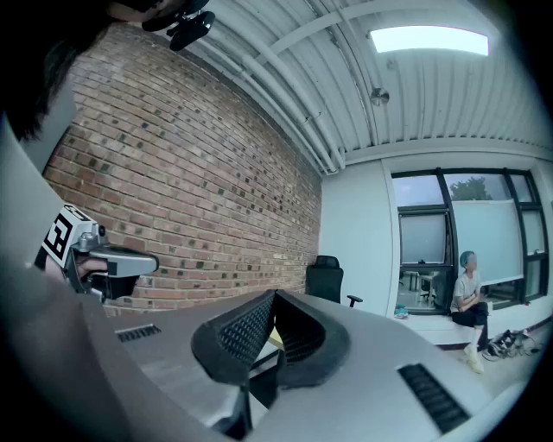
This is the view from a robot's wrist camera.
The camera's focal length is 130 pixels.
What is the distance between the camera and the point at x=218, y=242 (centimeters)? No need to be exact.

77 cm

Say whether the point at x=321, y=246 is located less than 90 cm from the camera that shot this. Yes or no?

no

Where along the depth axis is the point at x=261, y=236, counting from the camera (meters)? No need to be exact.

1.06 m

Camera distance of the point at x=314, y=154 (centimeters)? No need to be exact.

168 cm

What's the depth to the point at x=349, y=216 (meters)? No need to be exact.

1.82 m

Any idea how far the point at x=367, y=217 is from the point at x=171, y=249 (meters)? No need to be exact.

2.16 m

